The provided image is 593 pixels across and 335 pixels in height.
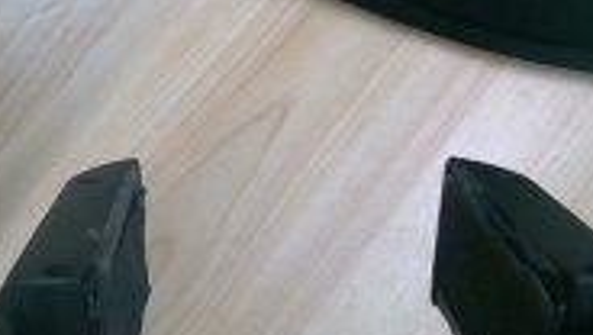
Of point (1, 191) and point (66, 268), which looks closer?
point (66, 268)

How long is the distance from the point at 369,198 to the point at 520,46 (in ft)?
0.205

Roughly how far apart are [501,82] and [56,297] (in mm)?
165

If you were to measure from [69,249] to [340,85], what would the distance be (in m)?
0.129

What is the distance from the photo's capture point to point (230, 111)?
0.191 metres

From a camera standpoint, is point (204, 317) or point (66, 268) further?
point (204, 317)

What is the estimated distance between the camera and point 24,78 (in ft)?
0.592

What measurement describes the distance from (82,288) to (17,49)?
0.126 m

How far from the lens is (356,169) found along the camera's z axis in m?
0.197

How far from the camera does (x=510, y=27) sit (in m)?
0.207

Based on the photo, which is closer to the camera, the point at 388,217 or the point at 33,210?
the point at 33,210

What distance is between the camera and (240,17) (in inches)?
7.71

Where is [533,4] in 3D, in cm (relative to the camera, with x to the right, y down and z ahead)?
(6.6, -4.5, 20.6)

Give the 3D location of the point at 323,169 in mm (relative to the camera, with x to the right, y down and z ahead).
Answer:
(7, 1, 194)

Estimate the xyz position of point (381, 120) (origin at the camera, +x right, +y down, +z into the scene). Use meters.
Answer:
(0.023, -0.013, 0.200)

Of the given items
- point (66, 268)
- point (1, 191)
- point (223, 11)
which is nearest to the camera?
point (66, 268)

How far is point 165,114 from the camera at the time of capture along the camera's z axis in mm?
187

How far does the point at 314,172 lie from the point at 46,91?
0.244 ft

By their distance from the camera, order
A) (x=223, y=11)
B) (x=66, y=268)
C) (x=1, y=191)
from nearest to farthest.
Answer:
(x=66, y=268) → (x=1, y=191) → (x=223, y=11)

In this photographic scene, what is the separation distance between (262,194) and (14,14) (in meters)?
0.081

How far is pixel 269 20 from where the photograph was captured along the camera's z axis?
0.198 m

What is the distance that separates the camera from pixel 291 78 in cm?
19.6

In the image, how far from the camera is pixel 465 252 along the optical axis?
10.0cm
